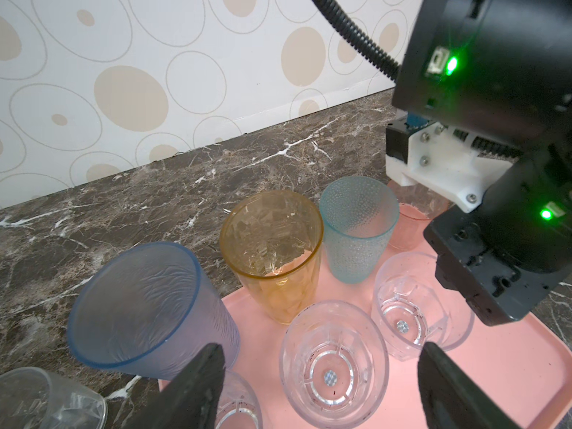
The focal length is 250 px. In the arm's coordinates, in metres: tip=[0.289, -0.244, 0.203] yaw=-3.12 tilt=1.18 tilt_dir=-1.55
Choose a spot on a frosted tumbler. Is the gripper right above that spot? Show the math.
Frosted tumbler: at (121, 321)
Where the gripper would land: (318, 412)
Offset right in the picture ≈ -0.146 m
Offset up in the picture ≈ 0.045 m
Picture right, in the arm's axes = (cos(yaw), sin(yaw)) = (cos(-3.12), sin(-3.12)) = (-1.000, -0.022)
Picture up, in the arm's axes = (-sin(yaw), cos(yaw)) = (0.022, -1.000)
Move = offset right · picture right + offset up · picture up = -0.146 · (-1.000, -0.022) + 0.045 · (0.022, -1.000) = (0.147, -0.042) m
Target = tip + move = (0.289, -0.244) + (0.147, -0.042) = (0.436, -0.286) m
Length of the move = √(0.147² + (-0.042)²) = 0.153 m
Lined up (within 0.02 m)? 0.153 ≥ 0.02, so no
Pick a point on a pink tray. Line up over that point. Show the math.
Pink tray: at (515, 359)
Where the gripper would land: (318, 412)
Offset right in the picture ≈ 0.211 m
Offset up in the picture ≈ 0.040 m
Picture right, in the arm's axes = (cos(yaw), sin(yaw)) = (cos(-3.12), sin(-3.12)) = (-1.000, -0.022)
Picture up, in the arm's axes = (-sin(yaw), cos(yaw)) = (0.022, -1.000)
Move = offset right · picture right + offset up · picture up = 0.211 · (-1.000, -0.022) + 0.040 · (0.022, -1.000) = (-0.210, -0.045) m
Target = tip + move = (0.289, -0.244) + (-0.210, -0.045) = (0.079, -0.289) m
Length of the move = √((-0.210)² + (-0.045)²) = 0.215 m
Lined up before moving (within 0.02 m)? 0.215 ≥ 0.02, so no
